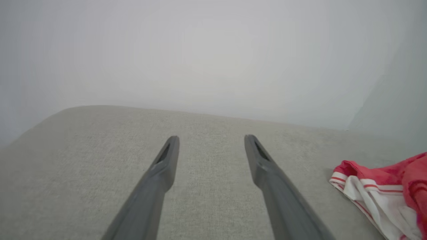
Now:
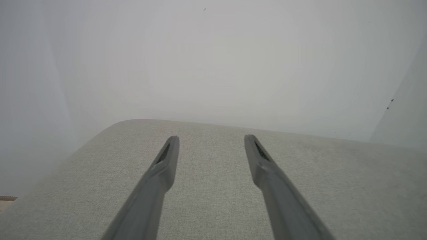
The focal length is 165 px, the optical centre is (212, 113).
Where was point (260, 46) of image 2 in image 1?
[243, 18]
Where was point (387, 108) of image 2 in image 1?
[366, 94]
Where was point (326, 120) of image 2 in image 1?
[307, 106]
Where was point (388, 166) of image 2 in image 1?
[378, 161]
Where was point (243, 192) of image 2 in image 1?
[222, 207]
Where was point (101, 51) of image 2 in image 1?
[38, 15]
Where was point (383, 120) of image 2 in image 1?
[360, 107]
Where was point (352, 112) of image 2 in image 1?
[333, 98]
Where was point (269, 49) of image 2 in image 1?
[254, 24]
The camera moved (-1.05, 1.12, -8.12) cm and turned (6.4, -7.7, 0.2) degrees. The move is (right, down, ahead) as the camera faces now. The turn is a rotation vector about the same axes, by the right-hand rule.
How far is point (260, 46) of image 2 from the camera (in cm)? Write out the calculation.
Match in image 1: (243, 18)
Lens distortion: small
Corrected for the turn = (243, 18) rotated by (-6.4, 7.7, -0.2) degrees = (264, 38)
Disparity in y = 38 - 46 = -8 px, too small to triangulate
Estimated depth ≈ 56.6 cm
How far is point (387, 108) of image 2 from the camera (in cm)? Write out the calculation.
Match in image 1: (366, 94)
Lens distortion: too large to triangulate
Estimated depth ≈ 67.3 cm
